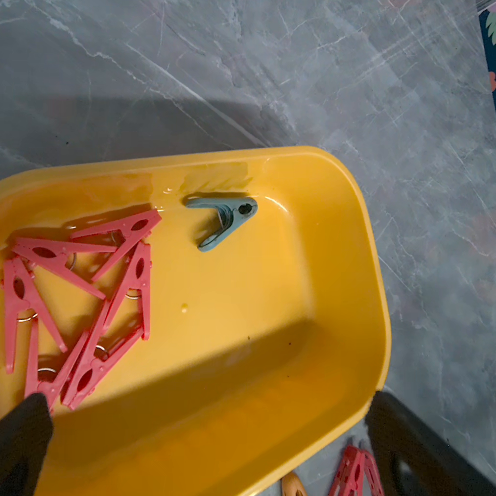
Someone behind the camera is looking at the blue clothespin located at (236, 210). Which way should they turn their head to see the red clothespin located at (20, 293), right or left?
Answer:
left
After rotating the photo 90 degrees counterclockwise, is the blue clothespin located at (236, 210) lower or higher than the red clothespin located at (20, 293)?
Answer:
higher
